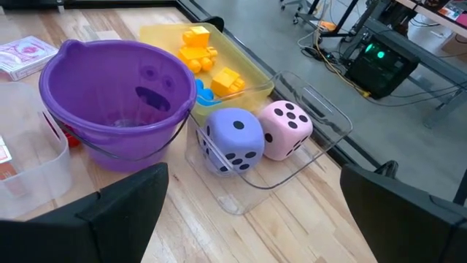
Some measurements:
Using clock directions with 12 straight ahead, is the purple cup nearer 3 o'clock or 9 o'clock for someone behind the camera facing the same way?
9 o'clock.
If the camera were rotated 180 degrees about its viewing axis, would the pink die @ 286,129 appear to the right of the gripper?
No.
If the purple cup were removed, would the number of items to the left of the gripper, from the camera's view, go down?
Yes.
